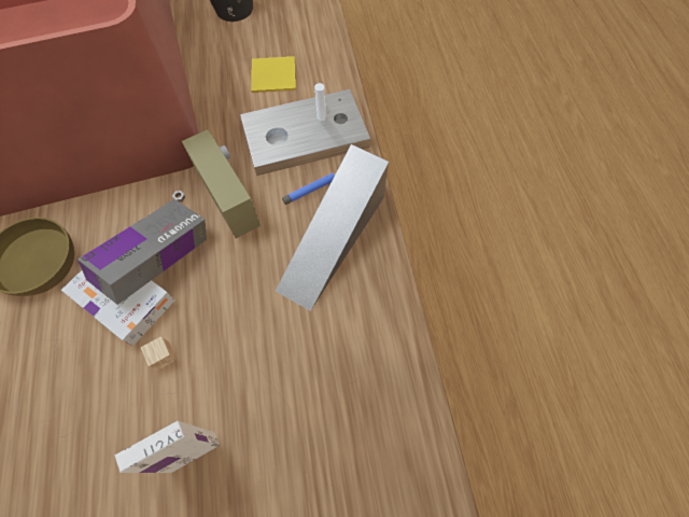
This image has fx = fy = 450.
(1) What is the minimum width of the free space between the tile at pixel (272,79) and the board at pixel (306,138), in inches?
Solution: ~1.6 inches.
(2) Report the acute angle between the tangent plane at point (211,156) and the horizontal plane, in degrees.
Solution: ~0°.
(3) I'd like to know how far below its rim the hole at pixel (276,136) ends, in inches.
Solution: ~0.5 inches.
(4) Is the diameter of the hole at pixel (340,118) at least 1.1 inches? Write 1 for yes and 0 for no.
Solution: 0
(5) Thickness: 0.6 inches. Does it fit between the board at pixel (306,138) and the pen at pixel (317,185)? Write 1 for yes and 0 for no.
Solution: 1
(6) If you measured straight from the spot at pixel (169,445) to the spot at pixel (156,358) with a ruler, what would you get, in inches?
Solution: ~5.5 inches.
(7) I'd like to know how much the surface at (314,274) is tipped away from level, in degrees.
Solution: ~23°.
